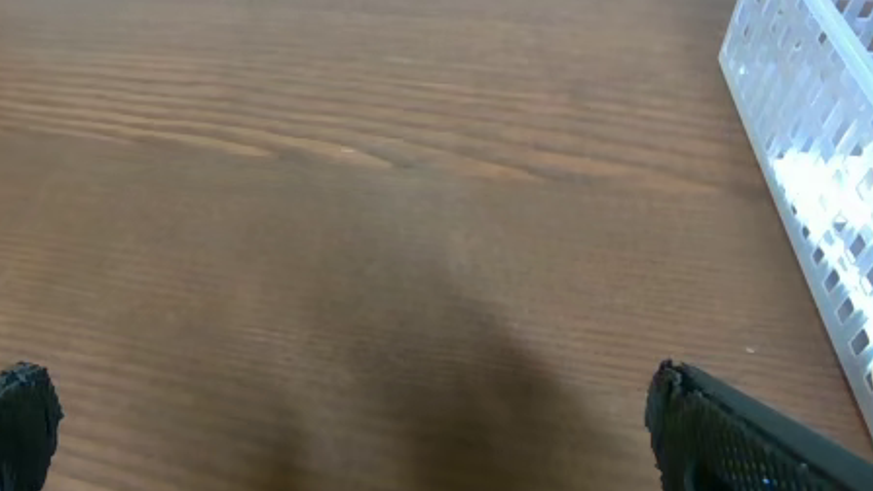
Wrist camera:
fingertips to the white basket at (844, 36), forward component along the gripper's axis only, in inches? 6.4 in
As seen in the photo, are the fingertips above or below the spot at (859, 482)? above
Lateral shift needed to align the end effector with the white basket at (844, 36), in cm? right by 18.7 cm
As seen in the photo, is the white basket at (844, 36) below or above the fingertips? above
